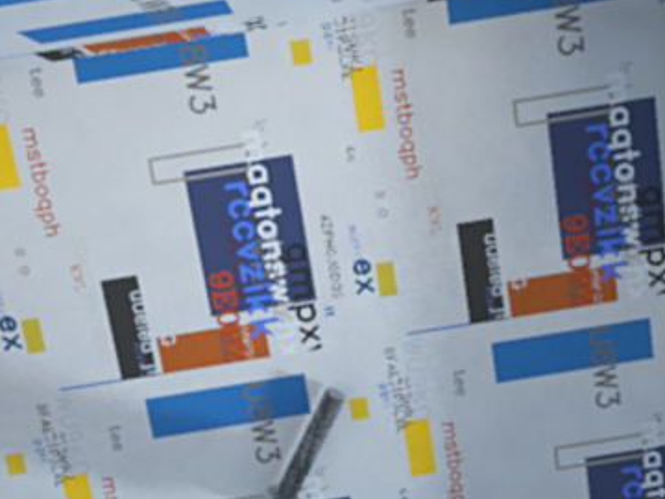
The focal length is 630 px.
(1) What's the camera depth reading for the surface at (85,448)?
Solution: 114 mm
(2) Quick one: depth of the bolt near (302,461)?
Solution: 109 mm
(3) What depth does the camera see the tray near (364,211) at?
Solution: 109 mm
